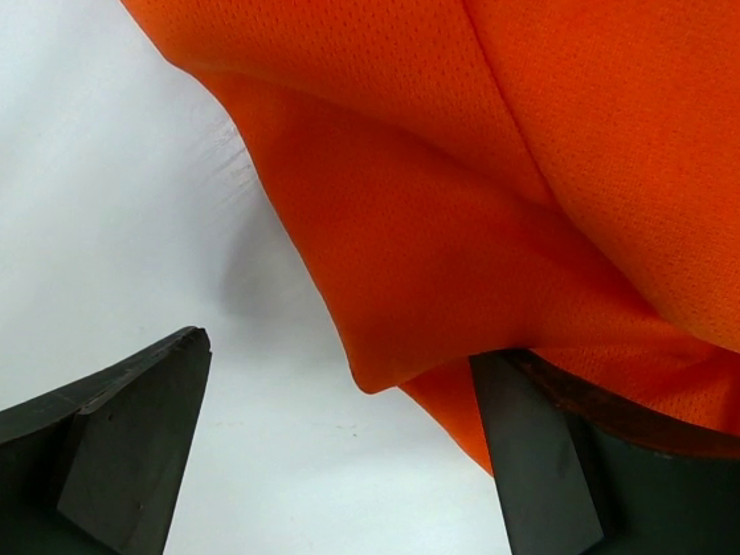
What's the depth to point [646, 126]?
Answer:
It's roughly 10.2 cm from the lens.
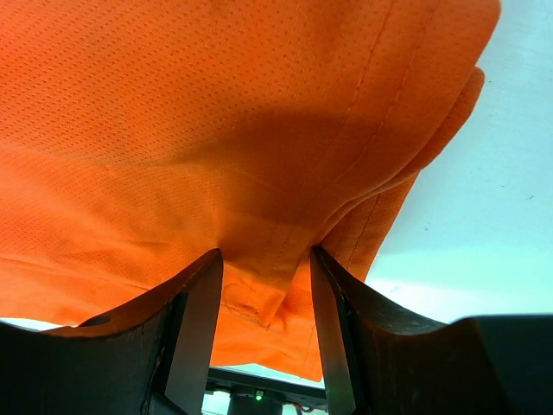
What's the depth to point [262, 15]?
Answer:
It's roughly 7.3 cm from the lens.
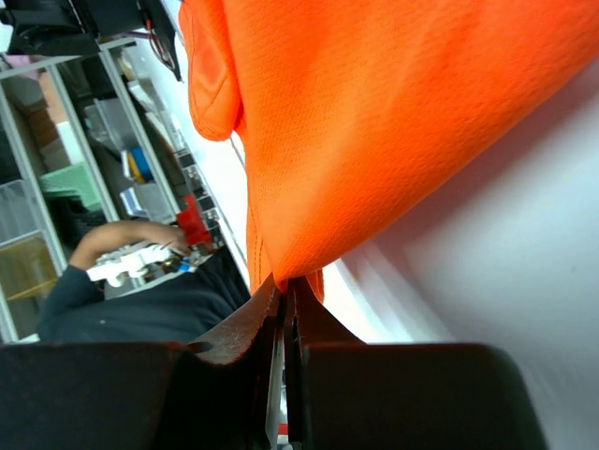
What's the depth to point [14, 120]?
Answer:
It's roughly 207.4 cm from the lens.
